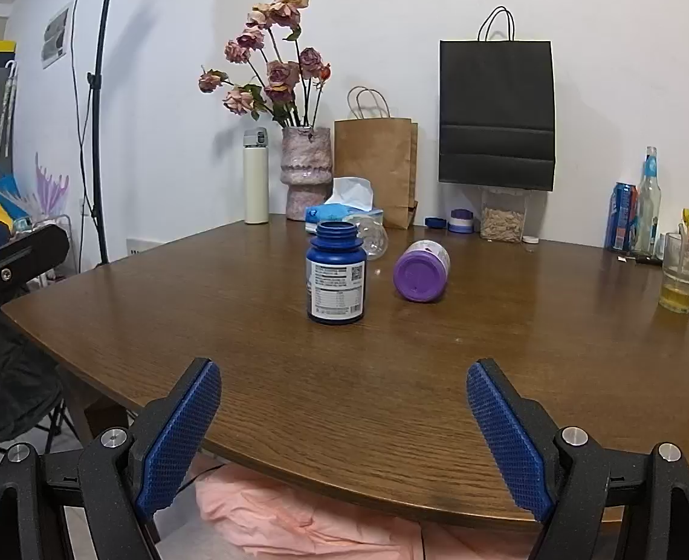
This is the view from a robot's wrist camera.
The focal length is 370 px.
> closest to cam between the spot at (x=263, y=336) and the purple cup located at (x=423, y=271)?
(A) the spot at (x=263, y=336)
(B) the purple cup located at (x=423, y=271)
(A)
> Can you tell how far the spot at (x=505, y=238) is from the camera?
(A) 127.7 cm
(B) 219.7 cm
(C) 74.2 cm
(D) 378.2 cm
(C)
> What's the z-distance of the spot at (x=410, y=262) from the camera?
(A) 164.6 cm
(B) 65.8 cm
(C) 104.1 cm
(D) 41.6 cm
(D)
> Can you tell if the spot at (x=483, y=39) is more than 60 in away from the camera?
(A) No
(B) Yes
(A)
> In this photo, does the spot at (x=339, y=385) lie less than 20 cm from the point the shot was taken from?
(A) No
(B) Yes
(A)
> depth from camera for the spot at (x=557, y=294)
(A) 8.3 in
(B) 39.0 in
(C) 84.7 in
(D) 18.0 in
(D)
